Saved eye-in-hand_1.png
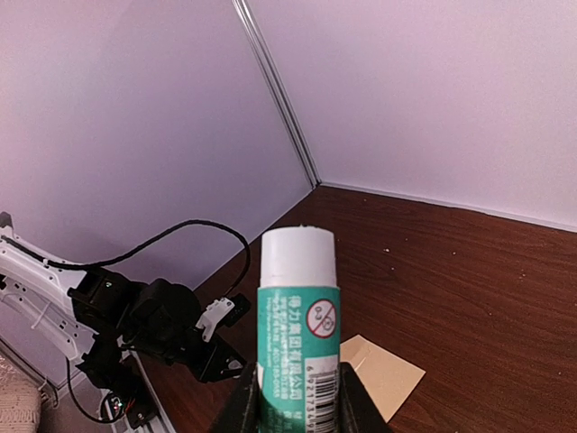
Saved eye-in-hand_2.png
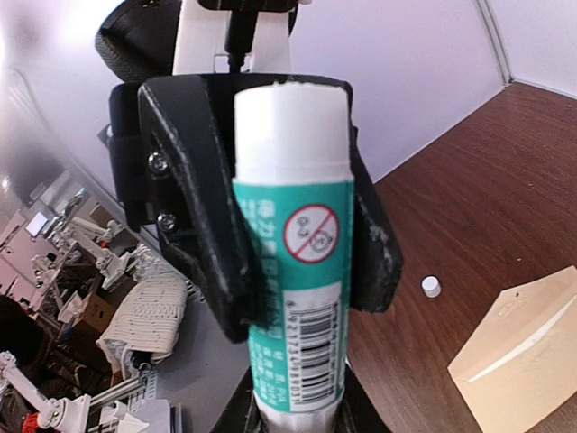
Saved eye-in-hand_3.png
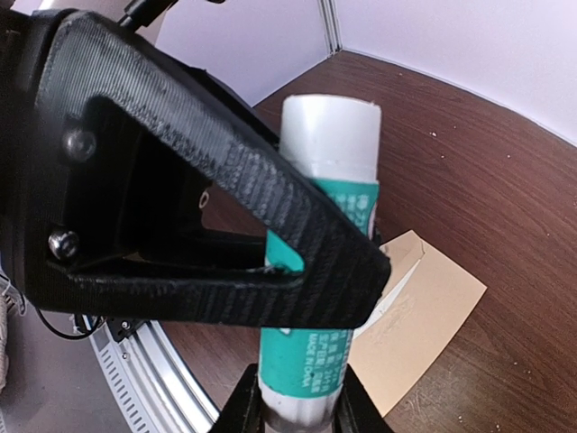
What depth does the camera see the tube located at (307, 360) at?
6.1cm

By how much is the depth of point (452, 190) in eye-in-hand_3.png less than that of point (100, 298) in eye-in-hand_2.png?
215.2cm

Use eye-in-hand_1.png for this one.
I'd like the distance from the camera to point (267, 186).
90.3cm

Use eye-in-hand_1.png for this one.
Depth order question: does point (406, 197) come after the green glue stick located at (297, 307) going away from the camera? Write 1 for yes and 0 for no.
1

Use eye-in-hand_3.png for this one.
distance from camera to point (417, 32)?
55.0cm

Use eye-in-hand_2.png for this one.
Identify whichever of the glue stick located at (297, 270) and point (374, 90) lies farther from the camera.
point (374, 90)

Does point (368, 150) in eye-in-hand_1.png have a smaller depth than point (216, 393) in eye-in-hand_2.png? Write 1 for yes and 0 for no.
0

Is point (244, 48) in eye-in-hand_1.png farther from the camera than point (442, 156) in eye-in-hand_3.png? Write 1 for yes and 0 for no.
1

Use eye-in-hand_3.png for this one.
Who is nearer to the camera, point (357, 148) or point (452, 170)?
point (357, 148)

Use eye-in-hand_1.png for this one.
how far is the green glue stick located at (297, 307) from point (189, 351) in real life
38.4cm

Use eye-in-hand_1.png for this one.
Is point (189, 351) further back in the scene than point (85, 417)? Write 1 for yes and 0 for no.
0

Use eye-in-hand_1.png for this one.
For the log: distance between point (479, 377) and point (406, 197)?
48.4cm

